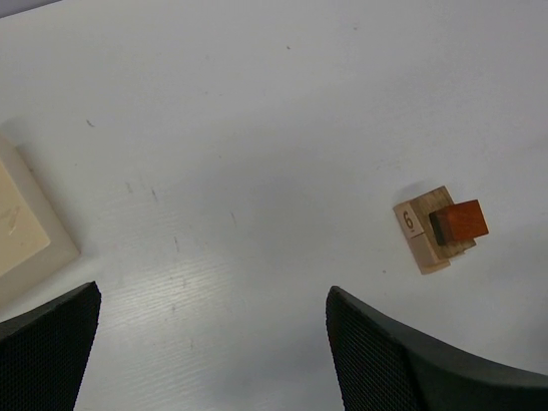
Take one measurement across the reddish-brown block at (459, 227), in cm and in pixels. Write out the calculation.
Actual span ~ 3.0 cm
Opposite edges: (452, 204), (463, 240)
Span in pixels = sqrt((463 - 452)**2 + (240 - 204)**2) = 38 px
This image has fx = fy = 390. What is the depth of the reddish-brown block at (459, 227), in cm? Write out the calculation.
Distance from the camera = focal length * actual span / span in pixels = 390 * 3.0 / 38 = 30.8 cm
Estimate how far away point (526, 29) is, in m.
0.442
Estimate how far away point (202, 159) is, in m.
0.420
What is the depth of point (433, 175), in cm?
41.3
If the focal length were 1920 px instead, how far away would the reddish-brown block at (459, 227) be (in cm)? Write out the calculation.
Distance from the camera = focal length * actual span / span in pixels = 1920 * 3.0 / 38 = 151.6 cm
